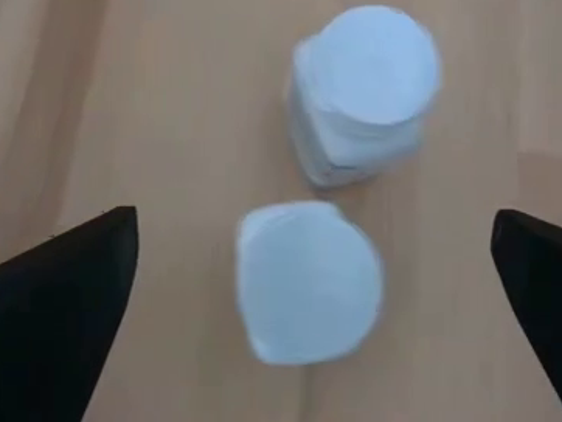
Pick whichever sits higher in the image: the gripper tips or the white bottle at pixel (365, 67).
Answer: the white bottle at pixel (365, 67)
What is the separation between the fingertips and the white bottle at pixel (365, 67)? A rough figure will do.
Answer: 62 mm
